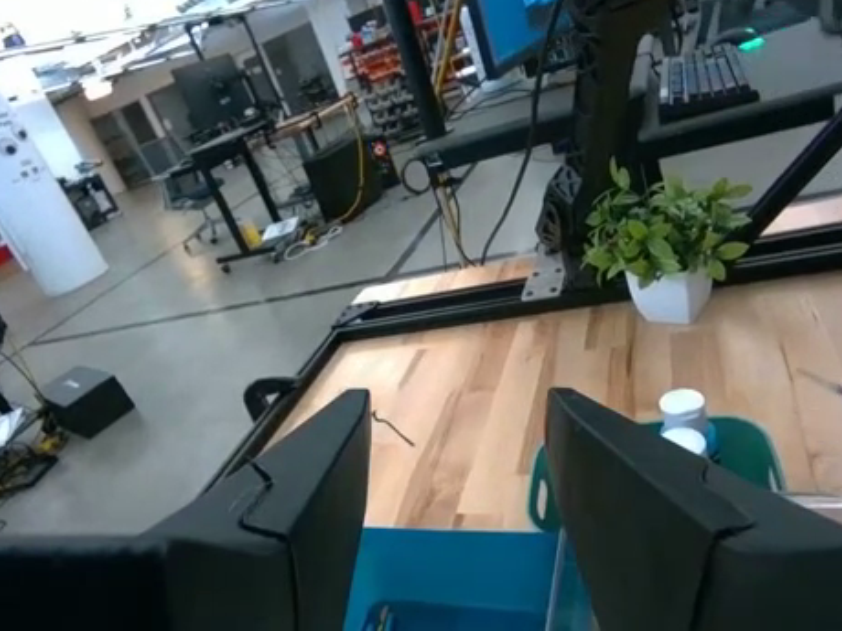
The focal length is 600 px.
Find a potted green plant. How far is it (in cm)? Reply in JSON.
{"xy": [659, 235], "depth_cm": 55.7}
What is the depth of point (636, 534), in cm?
7.3
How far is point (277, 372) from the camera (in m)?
2.984
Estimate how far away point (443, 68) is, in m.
1.277
